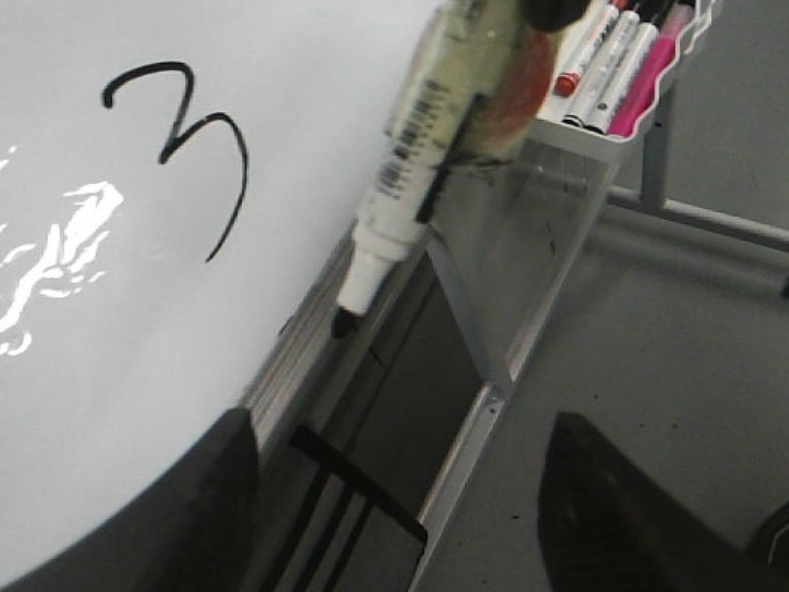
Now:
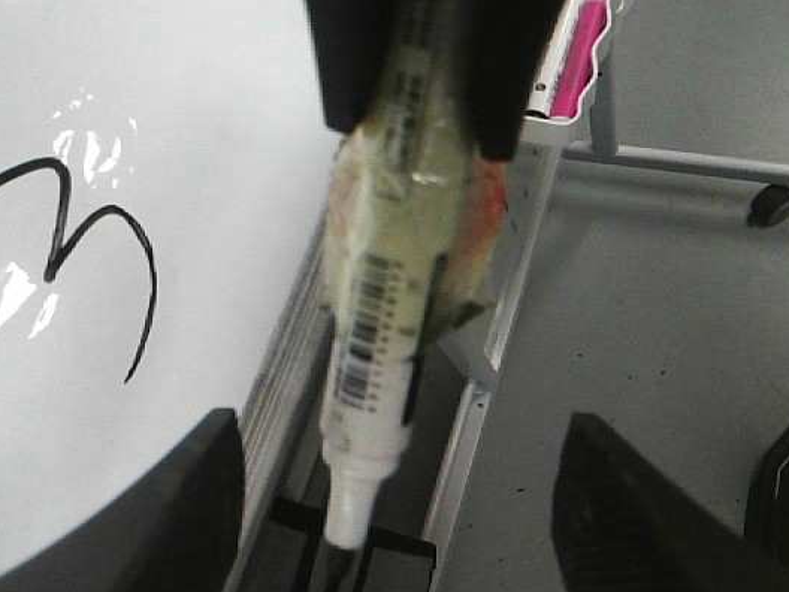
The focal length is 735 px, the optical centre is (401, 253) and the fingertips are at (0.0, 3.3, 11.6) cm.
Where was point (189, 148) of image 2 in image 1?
[294, 80]
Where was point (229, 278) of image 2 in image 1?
[306, 197]
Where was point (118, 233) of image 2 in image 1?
[223, 138]
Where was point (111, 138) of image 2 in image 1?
[233, 57]
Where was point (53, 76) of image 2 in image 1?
out of view
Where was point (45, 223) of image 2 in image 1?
[168, 115]
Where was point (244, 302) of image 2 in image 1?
[314, 220]
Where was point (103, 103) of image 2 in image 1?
[233, 28]
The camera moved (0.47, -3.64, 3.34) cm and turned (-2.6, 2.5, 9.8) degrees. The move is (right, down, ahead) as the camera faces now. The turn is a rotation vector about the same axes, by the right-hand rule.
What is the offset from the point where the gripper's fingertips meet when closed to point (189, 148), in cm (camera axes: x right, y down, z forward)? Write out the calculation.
Same point in image 1: (294, 80)
Lens distortion: small
With the camera's turn undone = (294, 80) rotated by (2.6, -2.5, -9.8) degrees = (228, 67)
Shift in y = 67 − 148 = -81 px
Pixels from centre = 67 − 253 = -186 px
Depth = (focal length × move down − pixels from centre × move ahead) ÷ shift = (735 × (-3.64) − (-186) × 3.34) ÷ (-81) = (-2675.4 − (-621.24)) ÷ (-81) = -2054.16 ÷ (-81) = 25.4 cm
Right of the camera = (x − centre x) × depth ÷ focal length = (189 − 401) × 25.4 ÷ 735 = -7.3 cm
Down from the camera = (y − centre y) × depth ÷ focal length = (148 − 253) × 25.4 ÷ 735 = -3.6 cm
Offset = (right, down, depth) − fingertips = (-7.3, -3.6, 25.4) − (0.0, 3.3, 11.6) = (-7.3, -6.9, 13.8) cm
Between the fingers? no
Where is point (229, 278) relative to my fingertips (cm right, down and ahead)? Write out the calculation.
Same point in image 1: (306, 197)
Lens distortion: small
With the camera's turn undone = (306, 197) rotated by (2.6, -2.5, -9.8) degrees = (262, 183)
Shift in y = 183 − 278 = -95 px
Pixels from centre = 183 − 253 = -70 px
Depth = (focal length × move down − pixels from centre × move ahead) ÷ shift = (735 × (-3.64) − (-70) × 3.34) ÷ (-95) = (-2675.4 − (-233.8)) ÷ (-95) = -2441.6 ÷ (-95) = 25.7 cm
Right of the camera = (x − centre x) × depth ÷ focal length = (229 − 401) × 25.7 ÷ 735 = -6.0 cm
Down from the camera = (y − centre y) × depth ÷ focal length = (278 − 253) × 25.7 ÷ 735 = 0.9 cm
Offset = (right, down, depth) − fingertips = (-6.0, 0.9, 25.7) − (0.0, 3.3, 11.6) = (-6.0, -2.4, 14.1) cm
Between the fingers? no
